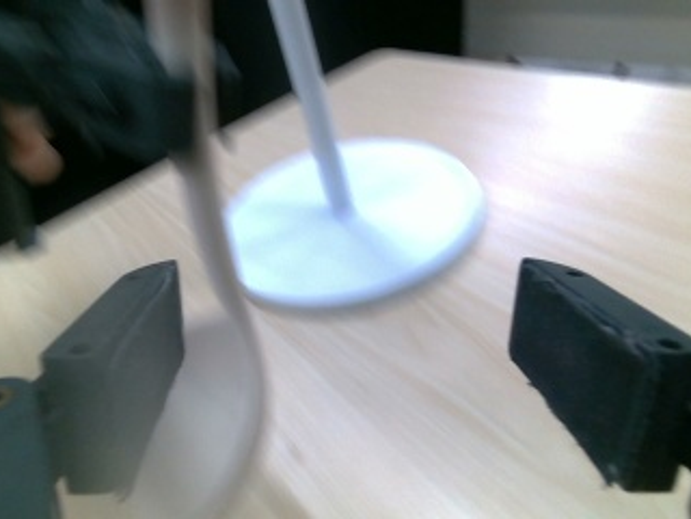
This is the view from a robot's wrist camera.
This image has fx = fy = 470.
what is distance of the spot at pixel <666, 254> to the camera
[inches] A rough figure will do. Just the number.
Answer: 11
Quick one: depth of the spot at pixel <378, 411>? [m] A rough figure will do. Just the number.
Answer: 0.24
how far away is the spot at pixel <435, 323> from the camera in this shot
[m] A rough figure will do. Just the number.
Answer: 0.28
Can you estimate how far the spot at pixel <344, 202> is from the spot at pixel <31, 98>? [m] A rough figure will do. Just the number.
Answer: 0.26
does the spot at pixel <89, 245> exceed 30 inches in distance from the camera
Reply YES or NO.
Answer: NO
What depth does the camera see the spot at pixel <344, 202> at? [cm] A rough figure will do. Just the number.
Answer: 37
